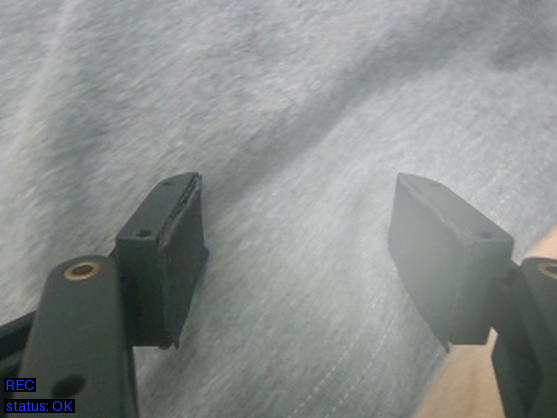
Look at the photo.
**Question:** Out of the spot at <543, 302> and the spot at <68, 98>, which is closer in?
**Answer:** The spot at <543, 302>

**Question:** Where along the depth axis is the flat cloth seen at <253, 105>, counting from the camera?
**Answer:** 111 mm

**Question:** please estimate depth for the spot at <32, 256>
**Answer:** 96 mm

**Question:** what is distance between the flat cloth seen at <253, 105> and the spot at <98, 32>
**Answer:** 56 mm

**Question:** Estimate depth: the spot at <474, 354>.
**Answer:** 90 mm

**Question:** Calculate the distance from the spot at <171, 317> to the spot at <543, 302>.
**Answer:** 67 mm

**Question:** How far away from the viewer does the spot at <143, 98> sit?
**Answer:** 112 mm

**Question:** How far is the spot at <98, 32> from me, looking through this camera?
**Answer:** 118 mm

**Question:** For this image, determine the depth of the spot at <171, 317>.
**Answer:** 76 mm

